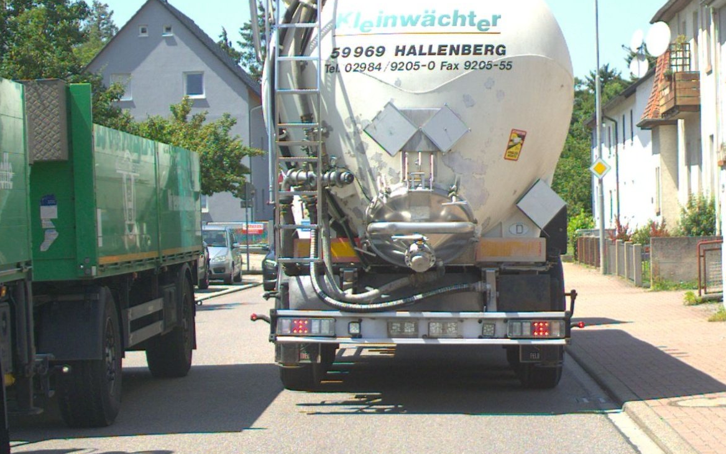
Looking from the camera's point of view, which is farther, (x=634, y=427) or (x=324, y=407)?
(x=324, y=407)

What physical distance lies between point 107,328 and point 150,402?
2.28 metres

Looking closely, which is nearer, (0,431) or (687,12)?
(0,431)

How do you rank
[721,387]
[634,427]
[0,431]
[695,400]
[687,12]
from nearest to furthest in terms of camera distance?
[0,431] → [634,427] → [695,400] → [721,387] → [687,12]

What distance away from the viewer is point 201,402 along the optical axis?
17880 mm

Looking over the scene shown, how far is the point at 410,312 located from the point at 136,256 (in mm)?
2111

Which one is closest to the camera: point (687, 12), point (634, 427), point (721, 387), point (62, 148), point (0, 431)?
point (0, 431)

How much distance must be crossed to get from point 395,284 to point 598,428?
2307 mm

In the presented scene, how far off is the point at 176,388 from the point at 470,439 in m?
5.30

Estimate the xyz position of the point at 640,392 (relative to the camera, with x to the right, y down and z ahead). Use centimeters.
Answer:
(233, 138, 1783)

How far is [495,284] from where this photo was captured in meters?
16.4

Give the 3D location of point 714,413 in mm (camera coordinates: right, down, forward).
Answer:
(2592, 1371, 15637)

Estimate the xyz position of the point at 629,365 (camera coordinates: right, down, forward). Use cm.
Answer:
(265, 137, 2108)

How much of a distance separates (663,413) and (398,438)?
7.66 ft

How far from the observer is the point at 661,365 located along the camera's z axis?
21028 millimetres

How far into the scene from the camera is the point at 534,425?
1564 centimetres

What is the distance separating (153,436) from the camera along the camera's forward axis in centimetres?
1500

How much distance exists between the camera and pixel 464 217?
16.2 m

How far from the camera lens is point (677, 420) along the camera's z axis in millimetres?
15350

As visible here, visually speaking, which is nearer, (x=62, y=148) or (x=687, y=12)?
(x=62, y=148)

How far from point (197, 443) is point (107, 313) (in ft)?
6.52

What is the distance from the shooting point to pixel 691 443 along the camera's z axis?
13.9 m

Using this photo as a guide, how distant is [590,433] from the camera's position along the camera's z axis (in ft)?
49.0
